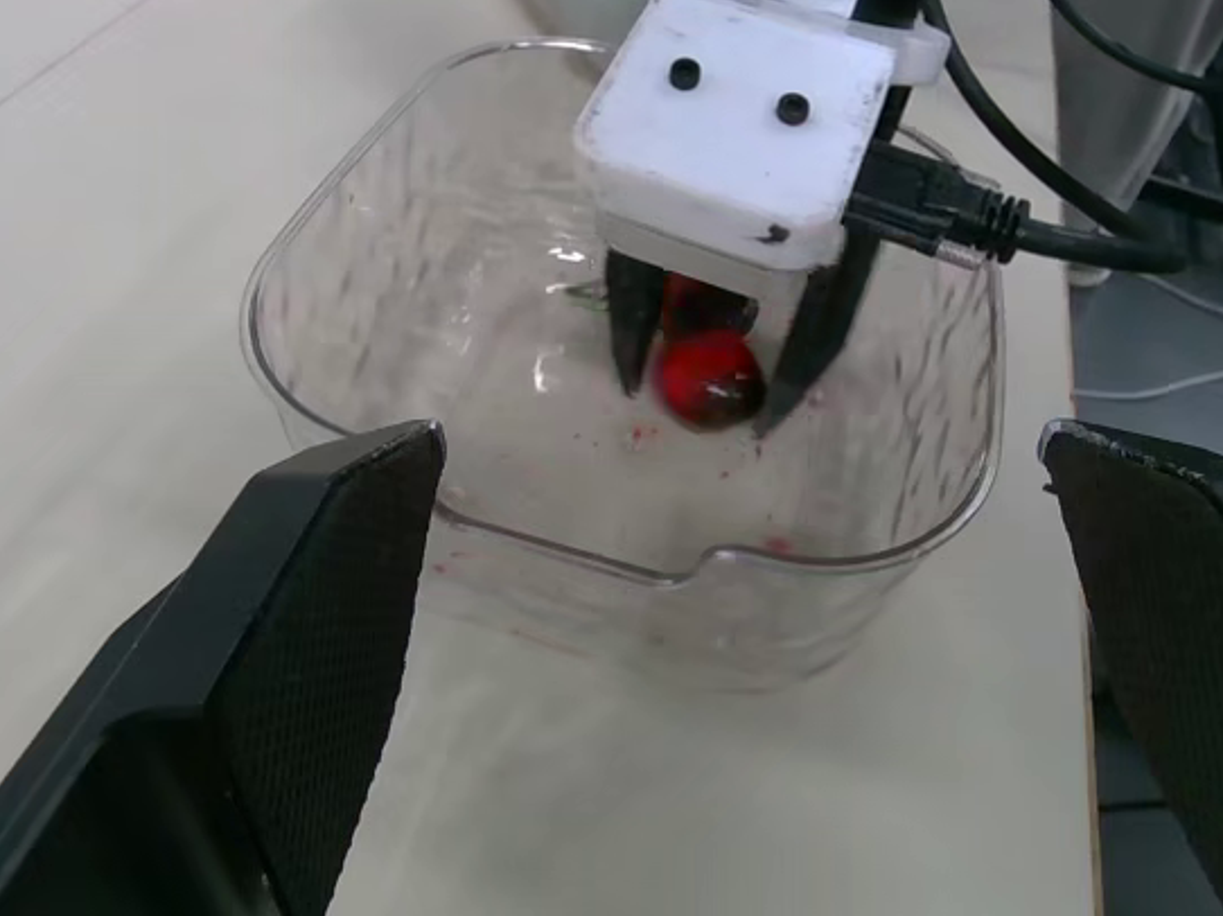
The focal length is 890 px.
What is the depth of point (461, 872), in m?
0.182
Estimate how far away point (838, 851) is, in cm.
19.5
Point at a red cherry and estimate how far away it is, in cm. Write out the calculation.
Position in the image: (705, 373)
Endpoints: (662, 398), (755, 363)
Size in pixels = √((755 - 662)² + (398 - 363)²) = 99 px
Actual size ≈ 3.0 cm
Depth = focal length × actual size / size in pixels = 890 × 3.0 / 99 = 27.0 cm
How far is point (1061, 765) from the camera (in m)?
0.216
